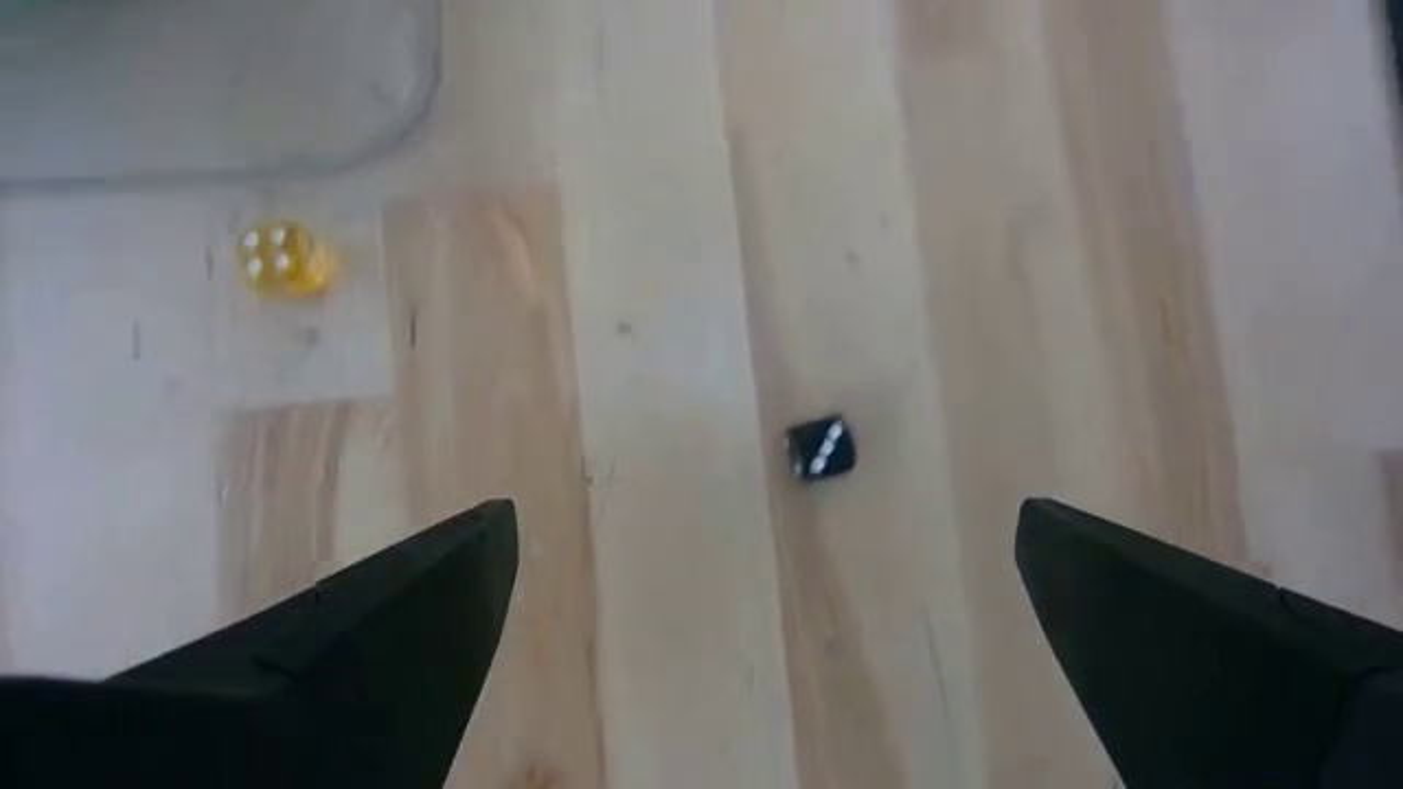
### To decrease the gap between the small black die at (820,448) and the tiny yellow die at (286,259) by moving only the small black die at (820,448), do I sweep it left or right in the image?
left

### If some code reports x(the tiny yellow die at (286,259)) > x(the small black die at (820,448)) for this photo, which way across the image, left or right, does its x-axis run?
left

